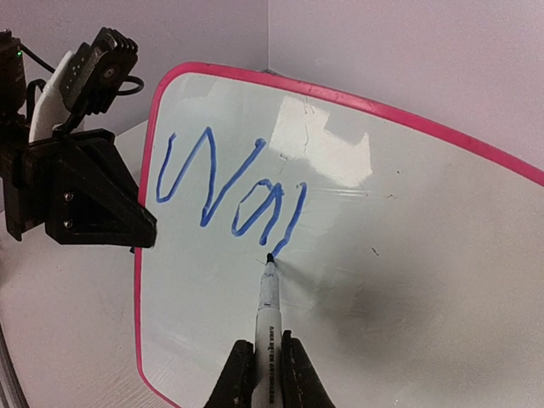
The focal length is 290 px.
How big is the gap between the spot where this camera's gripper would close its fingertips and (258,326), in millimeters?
11

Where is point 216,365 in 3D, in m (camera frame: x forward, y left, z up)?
(0.179, 0.034, -0.111)

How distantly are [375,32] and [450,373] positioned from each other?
0.534 m

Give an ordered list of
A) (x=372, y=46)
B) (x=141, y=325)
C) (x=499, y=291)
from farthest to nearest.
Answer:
(x=372, y=46), (x=141, y=325), (x=499, y=291)

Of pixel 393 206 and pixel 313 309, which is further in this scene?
pixel 313 309

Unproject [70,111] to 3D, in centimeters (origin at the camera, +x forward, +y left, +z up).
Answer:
(14.7, 12.1, 5.7)

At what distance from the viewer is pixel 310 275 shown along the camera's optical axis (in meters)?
0.136

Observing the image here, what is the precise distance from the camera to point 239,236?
5.78 inches

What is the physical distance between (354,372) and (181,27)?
0.610 m

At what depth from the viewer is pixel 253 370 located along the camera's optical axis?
7.9 centimetres

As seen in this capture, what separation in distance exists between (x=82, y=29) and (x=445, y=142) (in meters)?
0.531

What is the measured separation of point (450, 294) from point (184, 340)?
16.8 centimetres

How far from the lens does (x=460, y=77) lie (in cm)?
37.7

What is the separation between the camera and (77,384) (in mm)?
236

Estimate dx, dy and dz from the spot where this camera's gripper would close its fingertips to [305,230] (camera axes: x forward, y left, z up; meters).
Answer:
(0.038, -0.016, 0.039)

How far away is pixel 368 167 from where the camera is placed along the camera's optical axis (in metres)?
0.115

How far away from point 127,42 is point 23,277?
1.242 ft

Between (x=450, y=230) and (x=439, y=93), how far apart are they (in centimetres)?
43.8

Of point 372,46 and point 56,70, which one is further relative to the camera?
point 372,46

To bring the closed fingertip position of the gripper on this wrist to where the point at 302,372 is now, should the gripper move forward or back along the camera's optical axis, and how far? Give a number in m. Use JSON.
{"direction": "back", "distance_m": 0.024}

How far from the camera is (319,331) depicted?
141 mm

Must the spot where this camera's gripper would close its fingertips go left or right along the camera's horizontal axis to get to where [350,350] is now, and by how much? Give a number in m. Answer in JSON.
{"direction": "right", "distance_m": 0.042}

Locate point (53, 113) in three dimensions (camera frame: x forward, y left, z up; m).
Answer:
(0.152, 0.139, 0.060)

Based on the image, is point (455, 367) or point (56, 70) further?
point (56, 70)

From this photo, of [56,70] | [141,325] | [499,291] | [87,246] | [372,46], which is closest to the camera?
[499,291]

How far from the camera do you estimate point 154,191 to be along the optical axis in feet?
0.536

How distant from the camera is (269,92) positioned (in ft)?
0.407
